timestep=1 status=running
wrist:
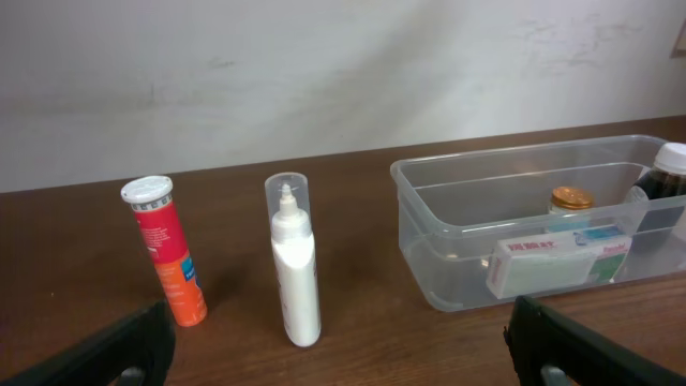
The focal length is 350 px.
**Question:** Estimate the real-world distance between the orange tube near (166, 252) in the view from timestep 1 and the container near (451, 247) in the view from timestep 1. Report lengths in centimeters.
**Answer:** About 22.2 cm apart.

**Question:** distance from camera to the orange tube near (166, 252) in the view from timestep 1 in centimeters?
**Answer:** Roughly 27.2 cm from the viewpoint.

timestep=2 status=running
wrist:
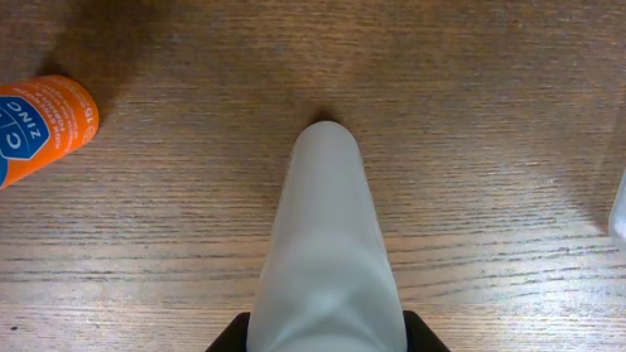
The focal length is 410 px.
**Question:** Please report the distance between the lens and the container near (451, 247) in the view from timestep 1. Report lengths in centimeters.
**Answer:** Around 26.8 cm.

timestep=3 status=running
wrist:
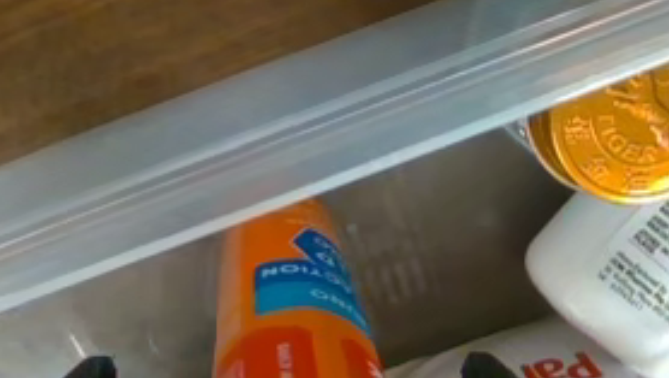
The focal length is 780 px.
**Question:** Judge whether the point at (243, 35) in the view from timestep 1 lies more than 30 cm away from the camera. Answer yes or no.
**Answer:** Yes

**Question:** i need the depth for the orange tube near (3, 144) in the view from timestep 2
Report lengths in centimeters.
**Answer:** Somewhere near 11.4 cm.

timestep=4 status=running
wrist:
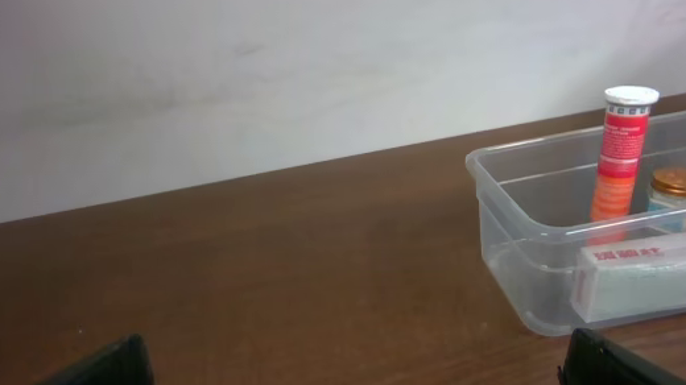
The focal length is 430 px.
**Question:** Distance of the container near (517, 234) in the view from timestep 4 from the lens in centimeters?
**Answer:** Somewhere near 26.9 cm.

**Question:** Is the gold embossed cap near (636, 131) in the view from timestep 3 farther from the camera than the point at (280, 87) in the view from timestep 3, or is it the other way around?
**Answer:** That would be the point at (280, 87) in the view from timestep 3.

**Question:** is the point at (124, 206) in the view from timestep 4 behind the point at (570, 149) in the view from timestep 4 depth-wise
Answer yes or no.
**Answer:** Yes

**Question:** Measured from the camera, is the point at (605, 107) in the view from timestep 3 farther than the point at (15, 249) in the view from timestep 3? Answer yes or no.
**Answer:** Yes

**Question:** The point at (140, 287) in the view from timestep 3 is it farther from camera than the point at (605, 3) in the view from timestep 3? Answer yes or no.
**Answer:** Yes

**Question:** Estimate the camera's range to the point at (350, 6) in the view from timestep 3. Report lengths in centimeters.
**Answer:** 18.7 cm.

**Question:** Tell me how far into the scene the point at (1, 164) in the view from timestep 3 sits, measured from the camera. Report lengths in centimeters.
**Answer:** It's 18.8 cm away.

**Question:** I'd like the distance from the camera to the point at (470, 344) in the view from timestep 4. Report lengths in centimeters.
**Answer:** Roughly 30.4 cm from the viewpoint.

